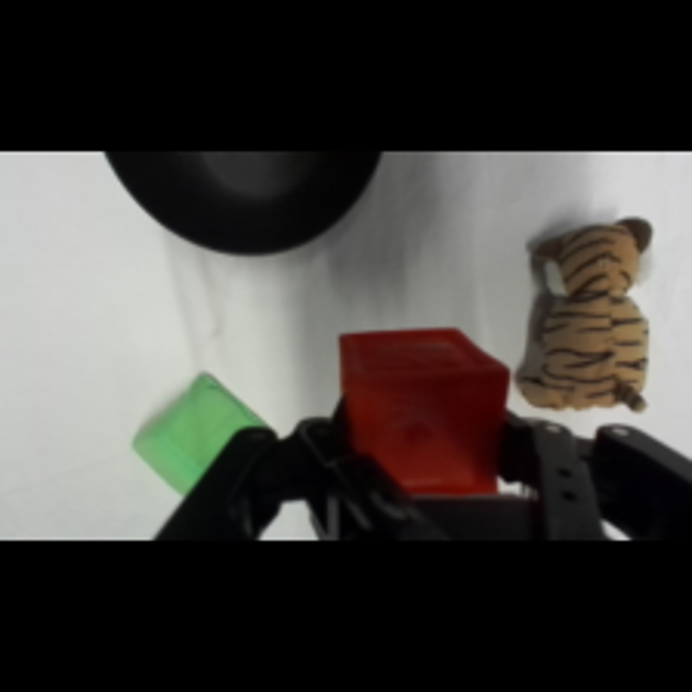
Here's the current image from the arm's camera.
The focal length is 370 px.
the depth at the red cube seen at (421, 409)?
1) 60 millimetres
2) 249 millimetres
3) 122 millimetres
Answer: 3
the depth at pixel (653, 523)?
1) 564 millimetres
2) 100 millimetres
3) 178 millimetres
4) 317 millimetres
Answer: 2
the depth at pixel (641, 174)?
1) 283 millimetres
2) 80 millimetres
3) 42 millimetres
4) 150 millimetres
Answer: 1
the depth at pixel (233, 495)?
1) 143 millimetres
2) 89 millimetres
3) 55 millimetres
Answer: 2
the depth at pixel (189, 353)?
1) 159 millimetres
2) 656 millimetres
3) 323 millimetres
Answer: 3
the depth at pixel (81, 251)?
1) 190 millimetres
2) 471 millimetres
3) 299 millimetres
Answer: 3
